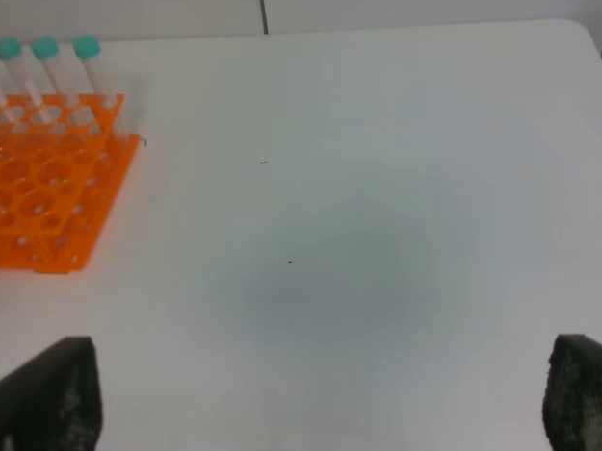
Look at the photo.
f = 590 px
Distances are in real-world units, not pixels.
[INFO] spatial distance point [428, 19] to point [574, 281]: 32 centimetres.
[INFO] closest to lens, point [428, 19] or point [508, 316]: Point [508, 316].
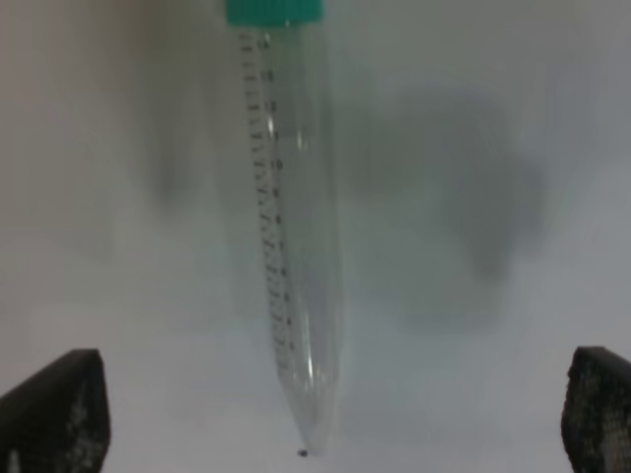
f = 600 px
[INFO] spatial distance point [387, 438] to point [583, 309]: 7 centimetres.
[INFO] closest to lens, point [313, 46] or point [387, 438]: Point [313, 46].
